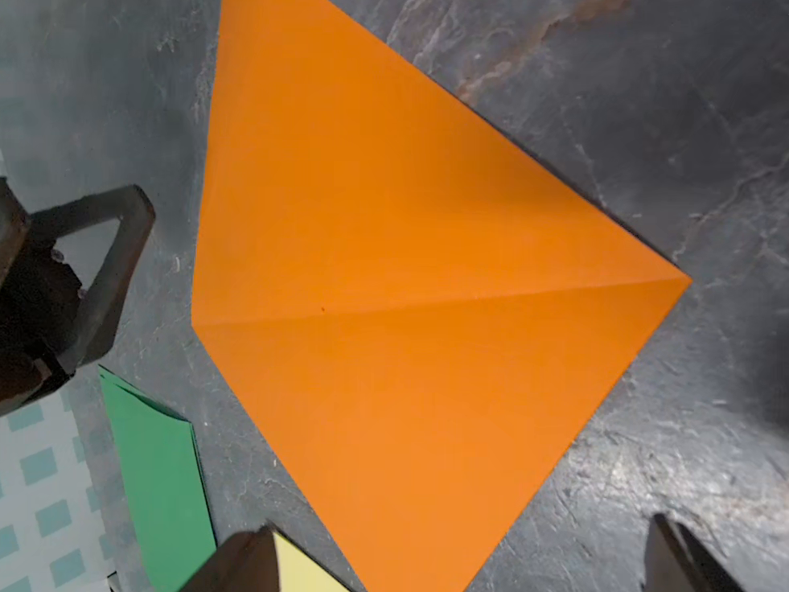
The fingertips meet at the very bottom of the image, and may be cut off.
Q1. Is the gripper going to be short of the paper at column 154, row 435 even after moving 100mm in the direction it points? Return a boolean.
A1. True

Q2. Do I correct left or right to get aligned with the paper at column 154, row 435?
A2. Left.

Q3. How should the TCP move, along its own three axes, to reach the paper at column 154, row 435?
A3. Left 8.4in, down 7.3in and forward 9.1in.

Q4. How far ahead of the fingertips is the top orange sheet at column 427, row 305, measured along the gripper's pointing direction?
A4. 3.2in.

